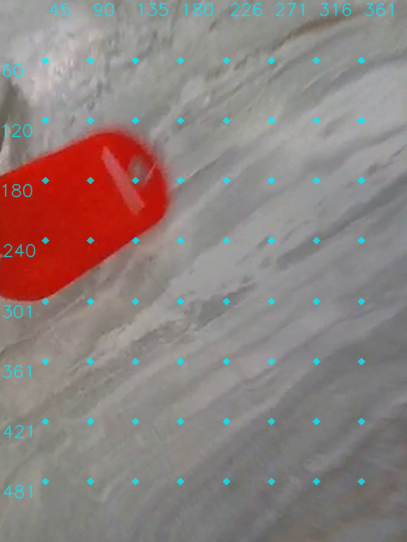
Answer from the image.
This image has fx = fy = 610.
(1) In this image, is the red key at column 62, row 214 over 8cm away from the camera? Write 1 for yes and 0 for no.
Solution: 1
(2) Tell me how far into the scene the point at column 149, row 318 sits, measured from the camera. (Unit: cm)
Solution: 12.4cm
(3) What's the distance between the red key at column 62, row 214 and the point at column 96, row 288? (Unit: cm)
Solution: 1.7cm
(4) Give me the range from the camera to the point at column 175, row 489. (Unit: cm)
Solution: 12.0cm
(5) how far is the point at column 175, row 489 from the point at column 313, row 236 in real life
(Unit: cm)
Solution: 5.8cm
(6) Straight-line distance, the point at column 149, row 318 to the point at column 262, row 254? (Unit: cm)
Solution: 2.7cm
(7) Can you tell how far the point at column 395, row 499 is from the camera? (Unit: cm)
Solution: 12.1cm
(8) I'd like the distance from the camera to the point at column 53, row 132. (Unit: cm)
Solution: 12.8cm
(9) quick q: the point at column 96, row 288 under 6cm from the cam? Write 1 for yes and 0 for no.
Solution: 0
